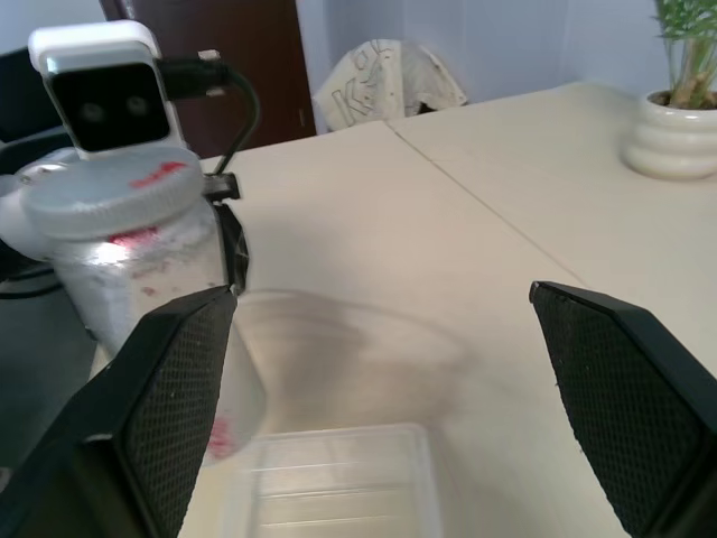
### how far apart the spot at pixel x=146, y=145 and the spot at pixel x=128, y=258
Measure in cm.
Just about 8.4 centimeters.

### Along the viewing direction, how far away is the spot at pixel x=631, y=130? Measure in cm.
Estimated at 50.7 centimeters.

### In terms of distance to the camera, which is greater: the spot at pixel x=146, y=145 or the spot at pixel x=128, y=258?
The farther one is the spot at pixel x=146, y=145.

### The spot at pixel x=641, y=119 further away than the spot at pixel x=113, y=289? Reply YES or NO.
YES

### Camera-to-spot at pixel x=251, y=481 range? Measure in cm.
Somewhere near 25.1 centimeters.

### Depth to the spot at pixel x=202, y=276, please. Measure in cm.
The spot at pixel x=202, y=276 sits about 16.0 centimeters away.

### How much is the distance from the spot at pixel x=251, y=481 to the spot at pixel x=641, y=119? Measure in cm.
Roughly 52.9 centimeters.

